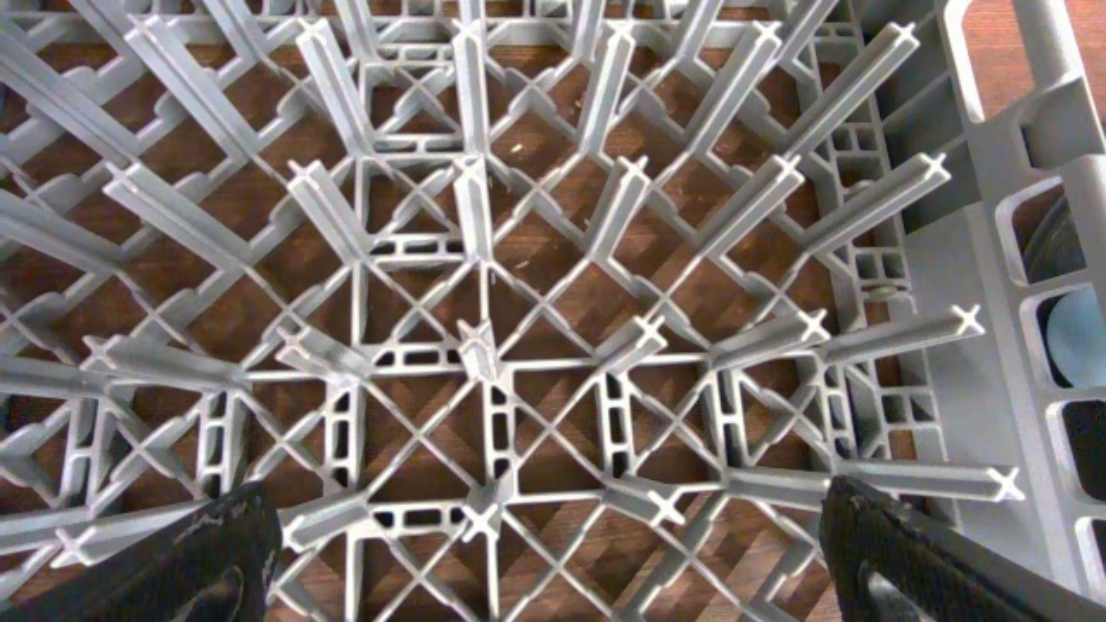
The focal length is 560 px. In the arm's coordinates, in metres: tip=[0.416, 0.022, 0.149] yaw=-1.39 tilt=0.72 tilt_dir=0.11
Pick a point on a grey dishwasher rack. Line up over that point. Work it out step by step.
Grey dishwasher rack: at (474, 346)
Where the gripper would land: (529, 481)
Error right in the picture ≈ -0.020 m
Error up in the picture ≈ 0.042 m
Picture right, in the arm's axes = (cos(yaw), sin(yaw)) = (cos(-1.39), sin(-1.39)) = (0.180, -0.984)
Picture up, in the arm's axes = (-sin(yaw), cos(yaw)) = (0.984, 0.180)
Move = error right × picture right + error up × picture up = -0.020 × (0.180, -0.984) + 0.042 × (0.984, 0.180) = (0.038, 0.027) m
New position = tip + move = (0.416, 0.022) + (0.038, 0.027) = (0.454, 0.049) m
Distance to move = √(0.038² + 0.027²) = 0.047 m
Lined up to begin with (within 0.02 m)? 0.047 ≥ 0.02, so no
